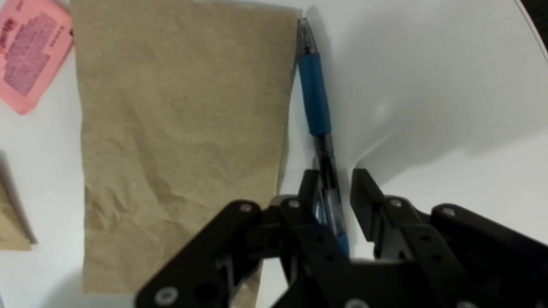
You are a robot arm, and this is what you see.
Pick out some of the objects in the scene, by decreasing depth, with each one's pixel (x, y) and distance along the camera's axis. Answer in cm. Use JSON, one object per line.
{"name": "brown paper bag", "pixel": [13, 236], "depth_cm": 18.1}
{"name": "brown paper bag", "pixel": [185, 103], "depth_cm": 15.2}
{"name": "pink eraser", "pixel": [36, 36], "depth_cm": 14.7}
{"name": "blue pen", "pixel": [308, 58], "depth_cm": 14.4}

